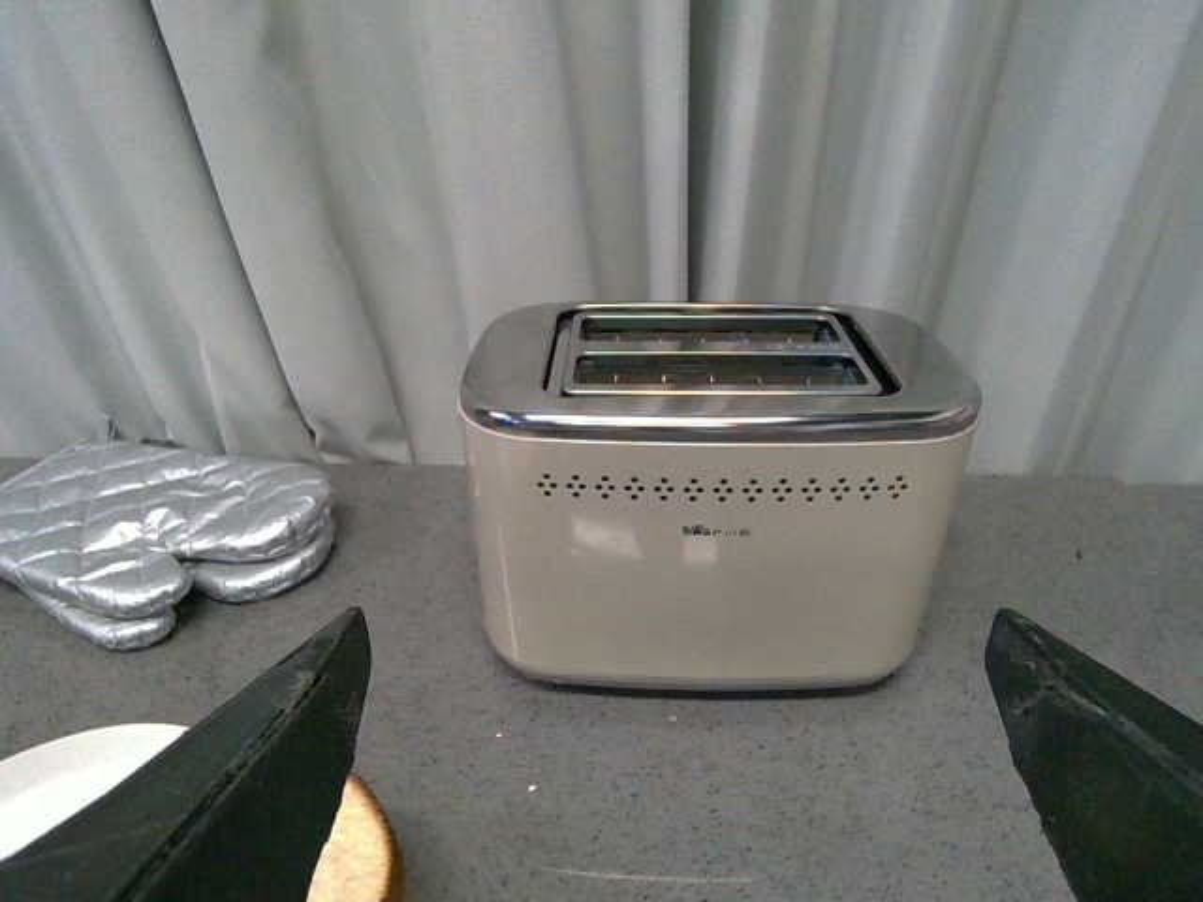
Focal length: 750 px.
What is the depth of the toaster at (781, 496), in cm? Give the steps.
Physical size ~ 23.0 cm
Edge pixels: (472, 496), (955, 496)
Size in pixels = 955 - 472 = 483 px
Depth = focal length * physical size / size in pixels = 750 * 23.0 / 483 = 35.7 cm
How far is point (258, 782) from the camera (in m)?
0.072
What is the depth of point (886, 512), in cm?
34.7
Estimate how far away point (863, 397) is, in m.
0.337
